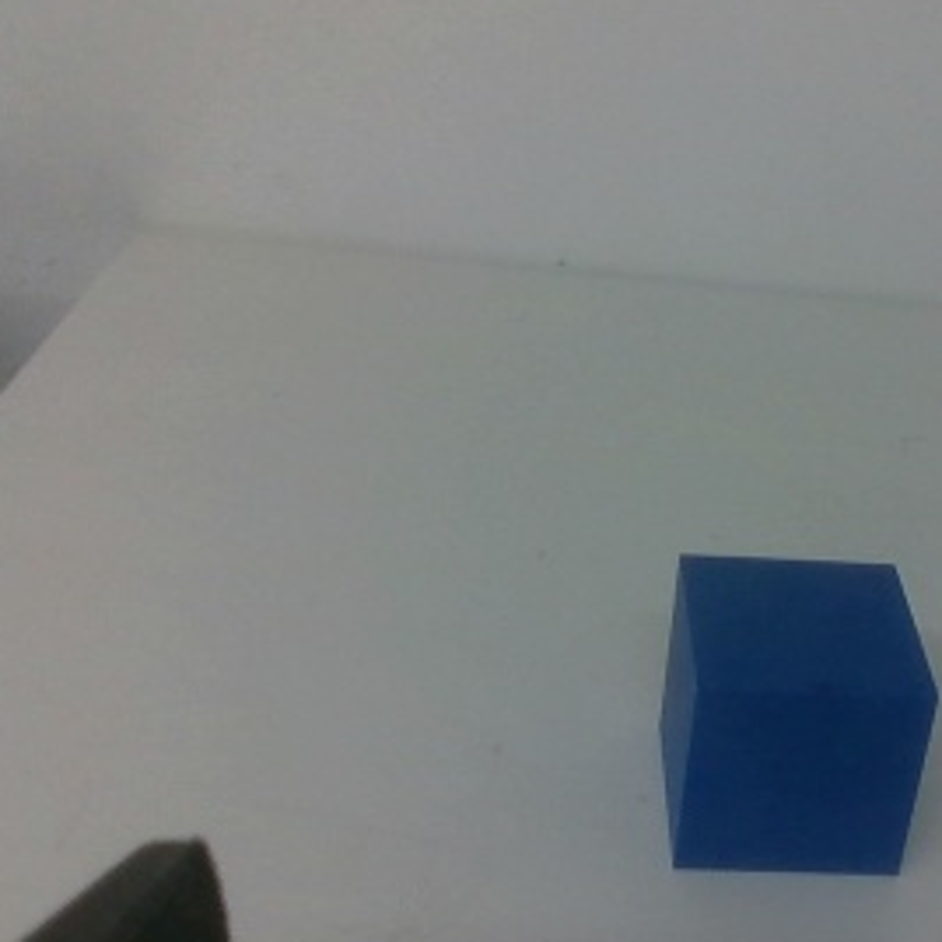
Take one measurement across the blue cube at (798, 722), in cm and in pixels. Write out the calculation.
Physical size ≈ 6.7 cm
Edge pixels: (792, 871), (806, 563)
Size in the image = √((806 - 792)² + (871 - 563)²) = 308 px
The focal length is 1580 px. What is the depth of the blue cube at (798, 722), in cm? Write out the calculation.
Distance from the camera = focal length × physical size / size in the image = 1580 × 6.7 / 308 = 34.4 cm
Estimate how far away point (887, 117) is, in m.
0.598
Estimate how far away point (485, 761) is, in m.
0.372
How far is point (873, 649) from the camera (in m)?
0.330
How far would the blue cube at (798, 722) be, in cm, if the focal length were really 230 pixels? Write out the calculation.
Distance from the camera = focal length × physical size / size in the image = 230 × 6.7 / 308 = 5.0 cm
